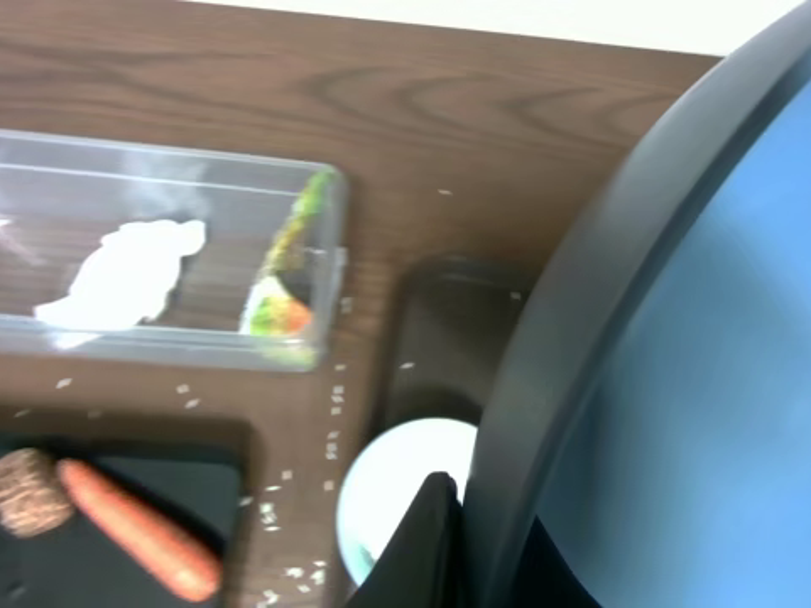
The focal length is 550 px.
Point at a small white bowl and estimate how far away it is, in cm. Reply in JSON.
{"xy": [426, 446], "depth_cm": 37.7}
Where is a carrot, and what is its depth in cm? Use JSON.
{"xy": [159, 546], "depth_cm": 33.7}
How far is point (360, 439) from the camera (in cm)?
40.3
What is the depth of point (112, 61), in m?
0.510
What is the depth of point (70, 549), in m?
0.352
